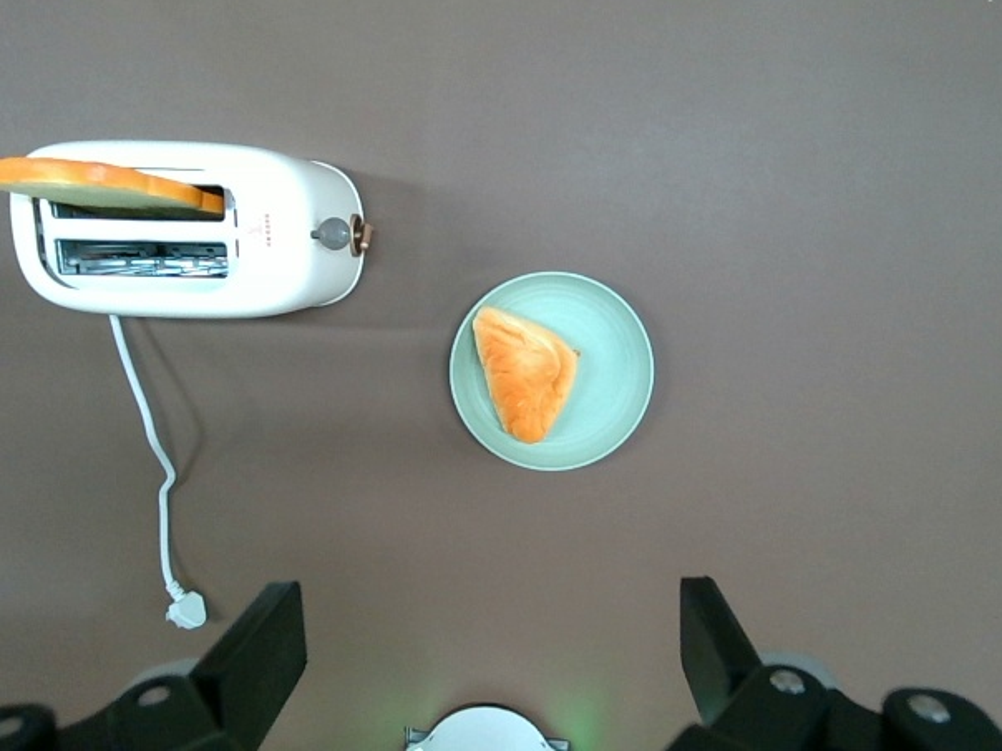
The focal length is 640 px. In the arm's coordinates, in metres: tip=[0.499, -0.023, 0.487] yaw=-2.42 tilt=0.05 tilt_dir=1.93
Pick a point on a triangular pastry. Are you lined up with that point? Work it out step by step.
Triangular pastry: pixel (528, 365)
Spot straight below the gripper: (539, 323)
Gap right in the image ≈ -0.010 m
Gap up in the image ≈ -0.036 m
Image right, in the arm's axes = (cos(yaw), sin(yaw)) = (cos(-2.42), sin(-2.42)) = (-0.751, -0.661)
Image up, in the arm's axes = (-sin(yaw), cos(yaw)) = (0.661, -0.751)
Move = gap right * image right + gap up * image up = -0.010 * (-0.751, -0.661) + (-0.036) * (0.661, -0.751) = (-0.016, 0.034) m
Goal = tip + move = (0.499, -0.023) + (-0.016, 0.034) = (0.483, 0.011) m
Length of the move = sqrt((-0.016)^2 + 0.034^2) = 0.038 m
Lined up (within 0.02 m)? 0.038 >= 0.02, so no
